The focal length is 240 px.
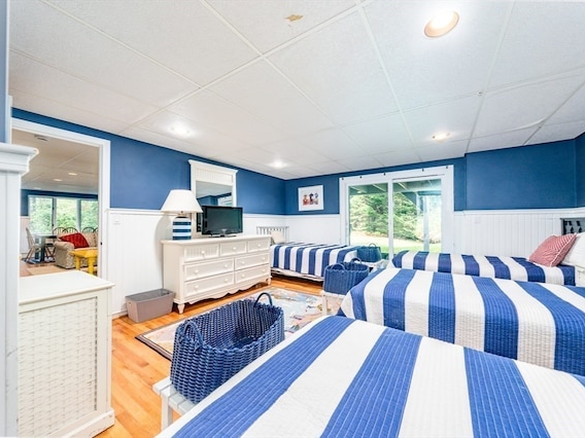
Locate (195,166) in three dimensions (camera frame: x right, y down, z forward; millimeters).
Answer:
(-1491, -819, 3673)

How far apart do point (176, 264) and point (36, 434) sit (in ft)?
6.20

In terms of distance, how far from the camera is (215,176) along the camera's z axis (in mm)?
4034

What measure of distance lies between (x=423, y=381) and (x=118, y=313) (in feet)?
10.7

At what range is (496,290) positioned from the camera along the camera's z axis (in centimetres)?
160

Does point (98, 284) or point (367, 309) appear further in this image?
point (367, 309)

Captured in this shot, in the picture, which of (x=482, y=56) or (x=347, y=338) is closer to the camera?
(x=347, y=338)

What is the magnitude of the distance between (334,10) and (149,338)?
2872 millimetres

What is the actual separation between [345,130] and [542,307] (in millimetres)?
2278

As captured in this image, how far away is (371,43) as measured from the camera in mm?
1414

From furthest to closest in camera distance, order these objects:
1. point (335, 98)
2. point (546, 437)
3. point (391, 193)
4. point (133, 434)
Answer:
point (391, 193) → point (335, 98) → point (133, 434) → point (546, 437)

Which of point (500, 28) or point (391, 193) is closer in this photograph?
point (500, 28)

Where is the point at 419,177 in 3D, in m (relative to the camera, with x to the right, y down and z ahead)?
(2.31, -0.76, 4.24)

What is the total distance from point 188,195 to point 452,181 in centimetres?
415

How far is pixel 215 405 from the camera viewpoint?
0.62 meters

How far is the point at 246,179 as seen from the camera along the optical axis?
15.5 feet

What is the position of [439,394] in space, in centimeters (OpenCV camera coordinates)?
(41, 49, 65)

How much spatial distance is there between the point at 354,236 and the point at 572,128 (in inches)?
131

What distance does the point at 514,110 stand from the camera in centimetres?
223

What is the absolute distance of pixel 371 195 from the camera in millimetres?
4912

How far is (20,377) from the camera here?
3.51ft

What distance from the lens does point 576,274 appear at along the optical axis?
2058 mm

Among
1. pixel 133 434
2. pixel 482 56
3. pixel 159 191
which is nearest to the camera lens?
pixel 133 434
